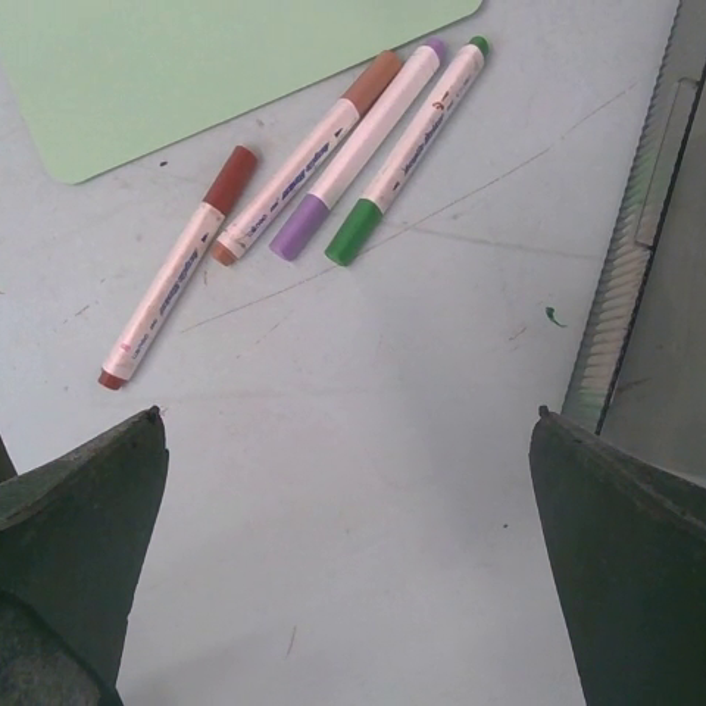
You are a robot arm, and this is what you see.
To grab the red cap at (x=225, y=191) from the side while staying clear of the teal-capped marker at (x=415, y=140), approach from its left or right side, camera's view?
[a] right [b] left
Answer: b
If sunlight bounced off a mirror at the red-capped marker at (x=134, y=344) and landed on the teal-capped marker at (x=415, y=140), which way in the frame would the reflected light travel, left or right?
[a] left [b] right
Answer: b
If the items were listed from top to bottom as they appear in the image, would the red-capped marker at (x=134, y=344) come before the teal-capped marker at (x=415, y=140)?
[a] no [b] yes
Answer: a
Splitting the photo into two halves along a vertical line through the gripper, is the red cap at (x=225, y=191) found in the left or right part?
[a] right [b] left
Answer: b
